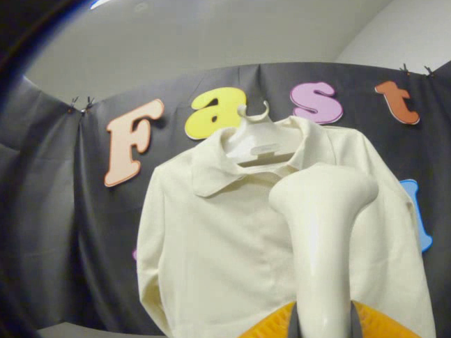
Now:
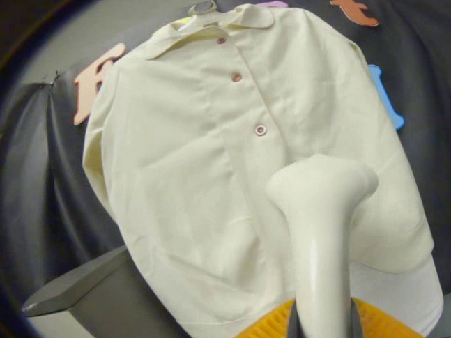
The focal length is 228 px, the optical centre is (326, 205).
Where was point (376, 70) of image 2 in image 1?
[412, 185]
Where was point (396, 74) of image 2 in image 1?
[430, 185]
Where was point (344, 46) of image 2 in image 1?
[401, 205]
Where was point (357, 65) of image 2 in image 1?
[412, 232]
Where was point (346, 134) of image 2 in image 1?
[392, 306]
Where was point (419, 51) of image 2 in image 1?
out of view
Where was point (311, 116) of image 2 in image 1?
[365, 292]
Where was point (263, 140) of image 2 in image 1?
hidden
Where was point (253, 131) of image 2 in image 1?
hidden
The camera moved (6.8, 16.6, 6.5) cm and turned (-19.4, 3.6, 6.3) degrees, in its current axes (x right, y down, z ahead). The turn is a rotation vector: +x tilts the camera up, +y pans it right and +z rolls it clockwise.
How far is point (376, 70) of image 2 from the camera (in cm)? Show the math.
Match in image 1: (412, 185)
Lens distortion: too large to triangulate
Depth: about 63.8 cm
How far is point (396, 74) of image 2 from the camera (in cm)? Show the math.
Match in image 1: (430, 185)
Lens distortion: too large to triangulate
Depth: about 71.6 cm
